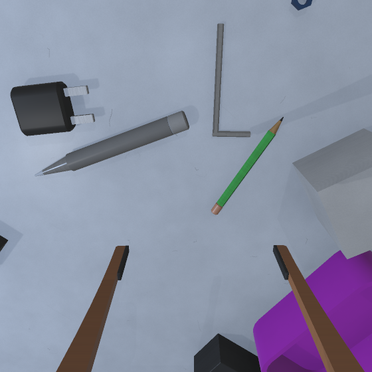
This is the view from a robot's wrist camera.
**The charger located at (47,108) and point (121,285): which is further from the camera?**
Point (121,285)

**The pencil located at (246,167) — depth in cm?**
Around 27.9 centimetres

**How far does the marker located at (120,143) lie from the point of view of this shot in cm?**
Around 26.4 centimetres

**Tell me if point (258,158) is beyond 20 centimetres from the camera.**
Yep

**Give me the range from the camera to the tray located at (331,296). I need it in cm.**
Around 28.9 centimetres

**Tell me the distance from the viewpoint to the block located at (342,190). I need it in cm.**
Around 22.4 centimetres

